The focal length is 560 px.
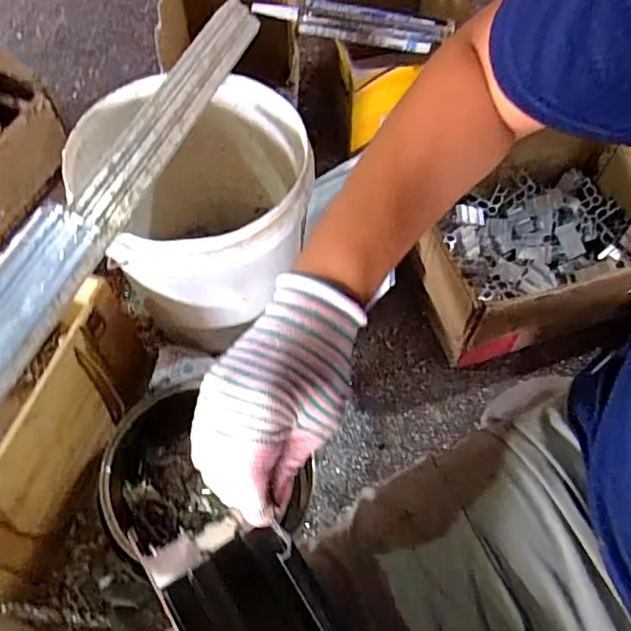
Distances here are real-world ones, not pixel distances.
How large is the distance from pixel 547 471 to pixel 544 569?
0.214 feet

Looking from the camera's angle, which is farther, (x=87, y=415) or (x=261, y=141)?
(x=261, y=141)

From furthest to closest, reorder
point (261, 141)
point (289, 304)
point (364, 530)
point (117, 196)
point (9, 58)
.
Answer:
point (9, 58) > point (261, 141) > point (117, 196) > point (364, 530) > point (289, 304)

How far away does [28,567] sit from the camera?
0.690m

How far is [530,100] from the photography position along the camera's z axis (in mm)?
368

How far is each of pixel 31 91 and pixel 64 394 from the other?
1.810ft

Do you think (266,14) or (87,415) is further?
(266,14)

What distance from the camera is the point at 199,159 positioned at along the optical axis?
2.951ft

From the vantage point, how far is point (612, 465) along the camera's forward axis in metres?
0.354

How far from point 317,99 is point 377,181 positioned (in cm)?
93.1

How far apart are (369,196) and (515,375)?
2.031 feet

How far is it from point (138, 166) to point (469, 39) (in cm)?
39.0

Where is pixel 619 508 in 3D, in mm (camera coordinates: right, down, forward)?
(184, 117, 339)

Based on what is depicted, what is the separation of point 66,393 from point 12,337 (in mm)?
210

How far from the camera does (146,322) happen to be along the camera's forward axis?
0.930 meters

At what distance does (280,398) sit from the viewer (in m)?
0.314

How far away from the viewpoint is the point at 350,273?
36.1 centimetres

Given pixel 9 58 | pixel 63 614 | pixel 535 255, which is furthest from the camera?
pixel 9 58

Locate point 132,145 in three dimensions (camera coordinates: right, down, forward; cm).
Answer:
(-20.6, -19.1, 63.2)

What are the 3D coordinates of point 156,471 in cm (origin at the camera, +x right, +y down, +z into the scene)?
(-21.4, 21.1, 75.6)

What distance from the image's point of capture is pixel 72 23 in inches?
56.39

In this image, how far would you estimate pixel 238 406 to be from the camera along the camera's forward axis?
1.034 feet

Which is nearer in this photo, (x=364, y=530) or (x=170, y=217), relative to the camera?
(x=364, y=530)
